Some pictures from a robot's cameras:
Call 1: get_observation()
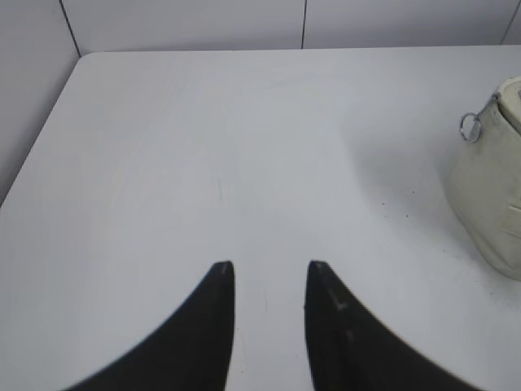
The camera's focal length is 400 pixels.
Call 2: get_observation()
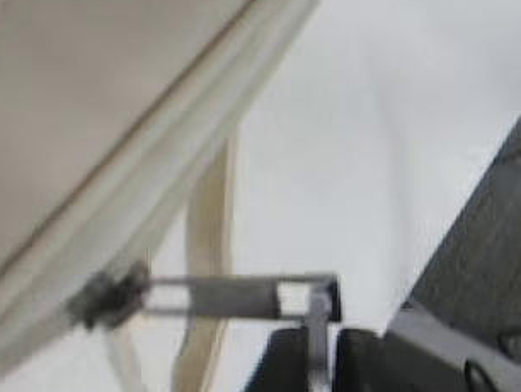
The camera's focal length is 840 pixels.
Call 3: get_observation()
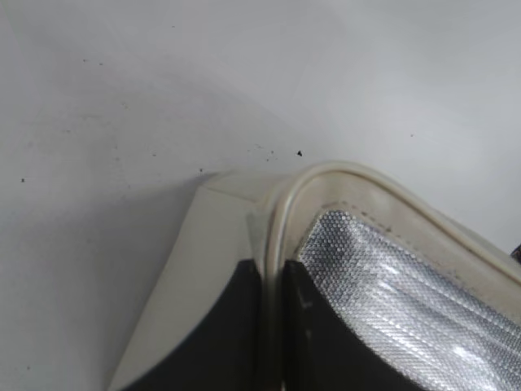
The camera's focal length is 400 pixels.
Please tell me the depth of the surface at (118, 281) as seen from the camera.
The camera is 24.2 centimeters from the surface at (118, 281).
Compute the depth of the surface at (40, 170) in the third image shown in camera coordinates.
I'd estimate 23.1 centimeters.
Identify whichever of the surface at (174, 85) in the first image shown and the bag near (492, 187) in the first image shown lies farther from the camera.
Farther: the surface at (174, 85) in the first image shown
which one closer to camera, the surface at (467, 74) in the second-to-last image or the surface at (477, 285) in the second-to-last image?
That would be the surface at (467, 74) in the second-to-last image.
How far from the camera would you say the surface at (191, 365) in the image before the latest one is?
Roughly 26.1 centimeters.
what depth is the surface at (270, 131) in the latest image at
Depth: 27.2 centimeters.
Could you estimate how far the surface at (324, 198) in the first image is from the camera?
Roughly 46.6 centimeters from the viewpoint.
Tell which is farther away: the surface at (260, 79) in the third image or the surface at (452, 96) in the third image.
The surface at (452, 96) in the third image lies farther out.
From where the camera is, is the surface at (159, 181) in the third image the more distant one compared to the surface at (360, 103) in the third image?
no
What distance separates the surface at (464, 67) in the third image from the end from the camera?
The surface at (464, 67) in the third image from the end sits about 66.8 centimeters away.
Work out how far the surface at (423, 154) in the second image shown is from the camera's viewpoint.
Around 29.7 centimeters.
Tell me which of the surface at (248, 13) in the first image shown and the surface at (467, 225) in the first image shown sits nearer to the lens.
The surface at (467, 225) in the first image shown, I think.
